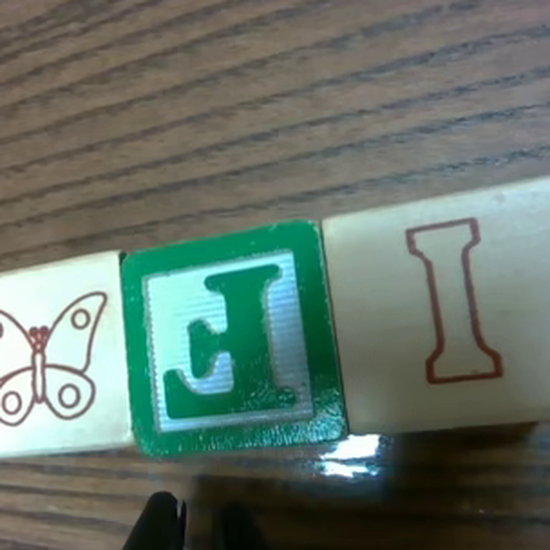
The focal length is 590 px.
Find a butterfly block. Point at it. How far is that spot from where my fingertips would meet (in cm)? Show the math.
Where the fingertips would meet: pixel (214, 526), depth: about 9.5 cm
Butterfly block: pixel (42, 313), depth: about 9.1 cm
Forward = object depth - fingertip depth = 9.1 - 9.5 = -0.4 cm
Right of the fingertips: about -2.7 cm
Down from the fingertips: about -3.4 cm
Total distance = sqrt(forward^2 + right^2 + down^2) = sqrt((-0.4)^2 + (-2.7)^2 + (-3.4)^2) = 4.4 cm
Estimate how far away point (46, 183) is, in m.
0.131
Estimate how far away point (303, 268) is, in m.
0.079
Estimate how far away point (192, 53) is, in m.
0.123
